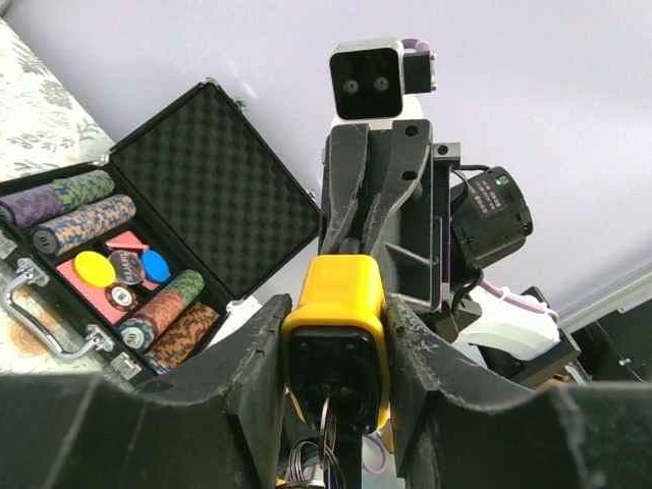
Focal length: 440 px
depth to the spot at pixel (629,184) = 70 cm.
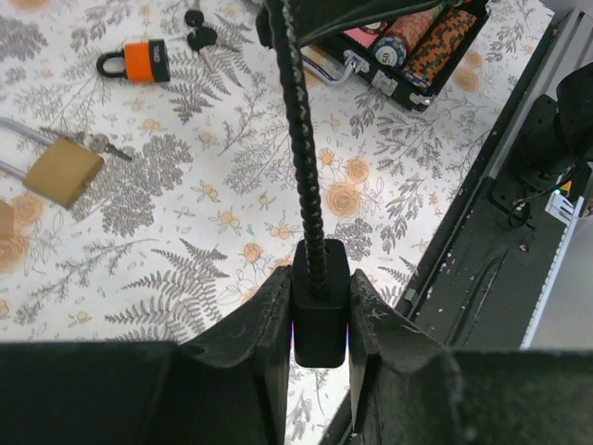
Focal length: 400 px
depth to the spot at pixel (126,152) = 42 cm.
